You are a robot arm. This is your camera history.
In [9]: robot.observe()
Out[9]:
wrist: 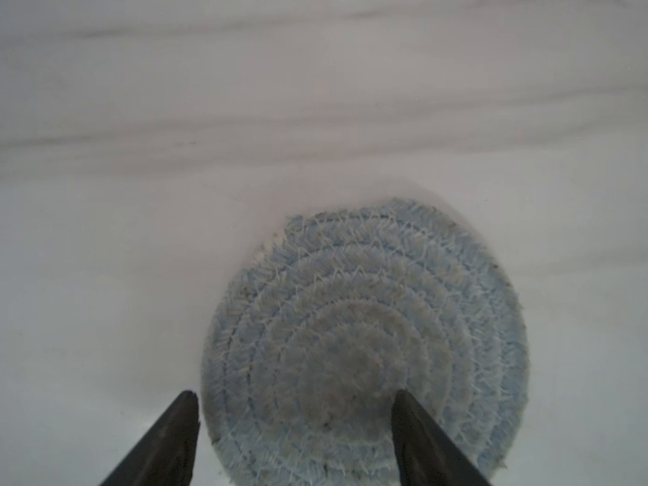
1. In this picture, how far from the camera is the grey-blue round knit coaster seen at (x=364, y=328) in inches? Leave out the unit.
4.2
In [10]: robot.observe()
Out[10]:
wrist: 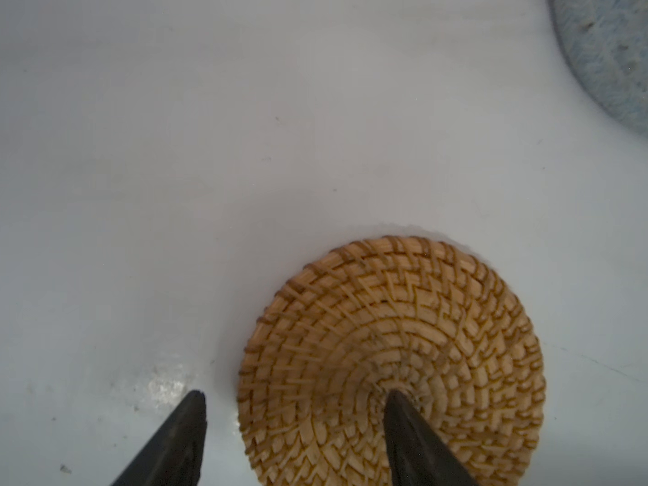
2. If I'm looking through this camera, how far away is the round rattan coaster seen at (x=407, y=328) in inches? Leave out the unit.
4.2
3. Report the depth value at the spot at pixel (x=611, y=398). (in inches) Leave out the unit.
4.8
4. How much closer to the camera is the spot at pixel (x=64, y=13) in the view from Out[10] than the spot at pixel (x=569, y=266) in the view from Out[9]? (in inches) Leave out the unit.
0.9
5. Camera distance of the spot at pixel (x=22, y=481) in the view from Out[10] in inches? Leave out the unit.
3.9
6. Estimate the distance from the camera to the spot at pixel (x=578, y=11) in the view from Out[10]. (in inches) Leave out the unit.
4.1
